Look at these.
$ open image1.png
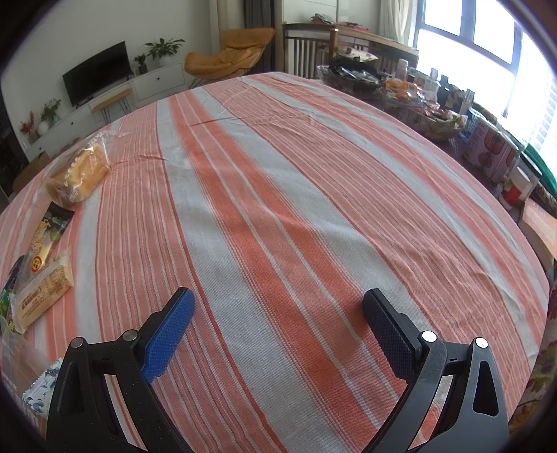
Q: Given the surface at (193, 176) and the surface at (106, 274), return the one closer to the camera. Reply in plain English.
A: Between the surface at (193, 176) and the surface at (106, 274), the lens is nearest to the surface at (106, 274).
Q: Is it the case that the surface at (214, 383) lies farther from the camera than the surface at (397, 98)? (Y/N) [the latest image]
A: N
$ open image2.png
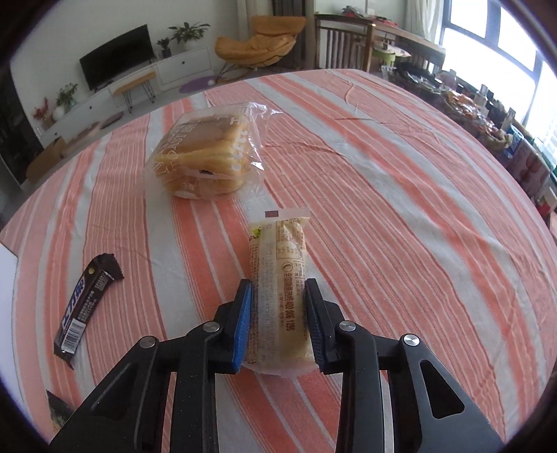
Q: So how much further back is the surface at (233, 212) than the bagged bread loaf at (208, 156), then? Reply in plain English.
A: The surface at (233, 212) is more remote from the camera than the bagged bread loaf at (208, 156) by 0.025 m.
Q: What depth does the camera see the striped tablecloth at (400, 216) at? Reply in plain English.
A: The distance between the lens and the striped tablecloth at (400, 216) is 0.157 m.
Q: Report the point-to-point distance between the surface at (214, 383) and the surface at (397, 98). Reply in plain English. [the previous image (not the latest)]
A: Going straight from the surface at (214, 383) to the surface at (397, 98) covers 0.548 m.
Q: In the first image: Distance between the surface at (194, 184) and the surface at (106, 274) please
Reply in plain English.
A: As the crow flies, the surface at (194, 184) to the surface at (106, 274) is 0.106 m.
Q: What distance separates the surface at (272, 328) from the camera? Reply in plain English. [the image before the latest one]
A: Seen from the camera, the surface at (272, 328) lies at a depth of 0.105 m.
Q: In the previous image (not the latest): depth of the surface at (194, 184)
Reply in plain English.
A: The estimated depth of the surface at (194, 184) from the camera is 0.174 m.
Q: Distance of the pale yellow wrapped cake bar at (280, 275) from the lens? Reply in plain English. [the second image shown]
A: The camera sees the pale yellow wrapped cake bar at (280, 275) at a depth of 0.111 m.
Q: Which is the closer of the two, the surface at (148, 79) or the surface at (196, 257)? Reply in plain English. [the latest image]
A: Of the surface at (148, 79) and the surface at (196, 257), the shallower in depth is the surface at (196, 257).
